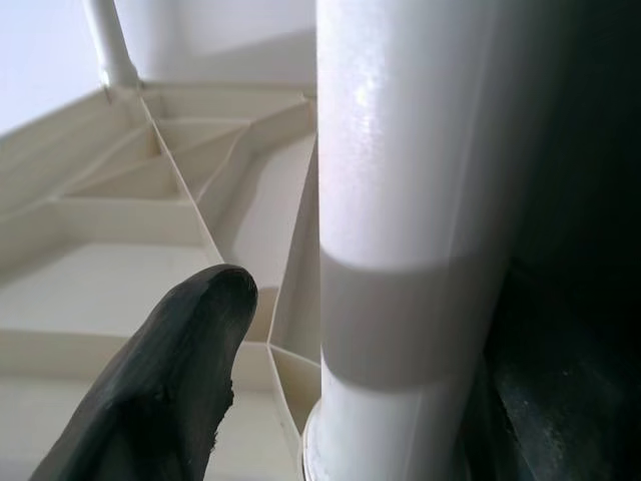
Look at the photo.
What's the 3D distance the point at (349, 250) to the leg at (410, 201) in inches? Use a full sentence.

The distance from the point at (349, 250) to the leg at (410, 201) is 0.5 inches.

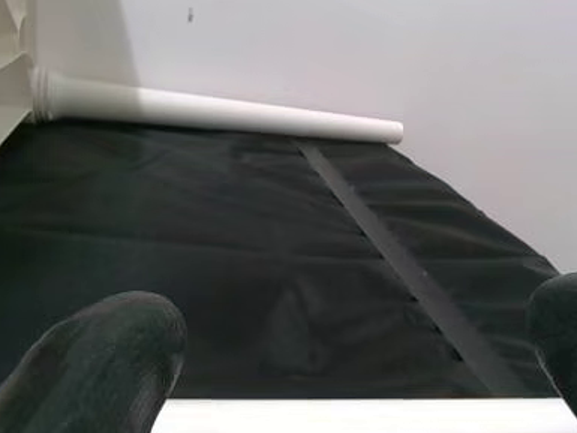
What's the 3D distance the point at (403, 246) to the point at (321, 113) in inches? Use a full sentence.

The distance from the point at (403, 246) to the point at (321, 113) is 11.2 inches.

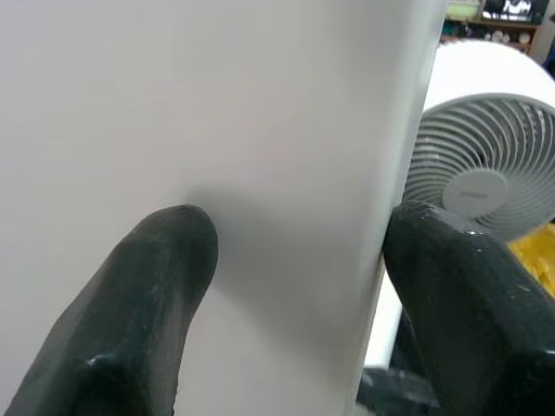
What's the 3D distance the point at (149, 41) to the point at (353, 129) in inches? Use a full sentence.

The distance from the point at (149, 41) to the point at (353, 129) is 1.8 inches.

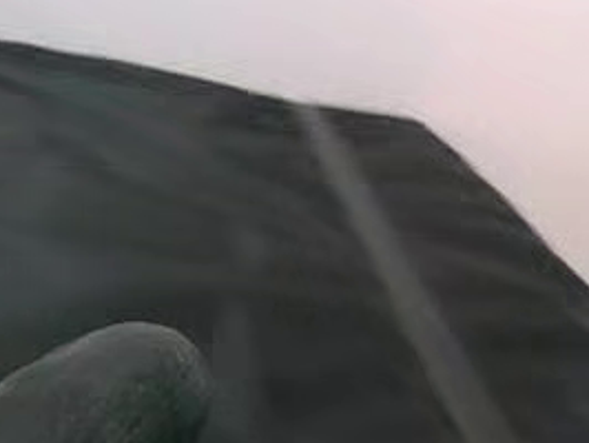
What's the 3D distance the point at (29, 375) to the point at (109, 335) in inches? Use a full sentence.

The distance from the point at (29, 375) to the point at (109, 335) is 0.4 inches.

